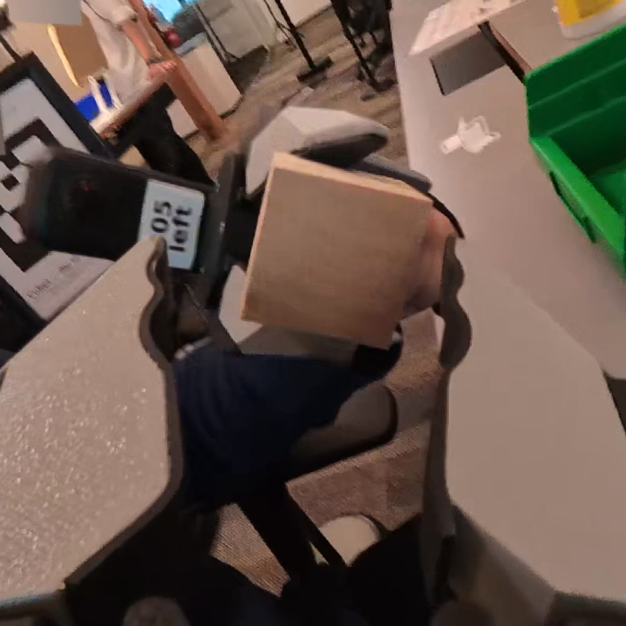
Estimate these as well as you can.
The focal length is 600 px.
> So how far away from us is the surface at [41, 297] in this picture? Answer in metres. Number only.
0.815
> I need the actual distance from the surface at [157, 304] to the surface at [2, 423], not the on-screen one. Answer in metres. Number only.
0.034
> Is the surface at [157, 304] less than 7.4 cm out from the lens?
no
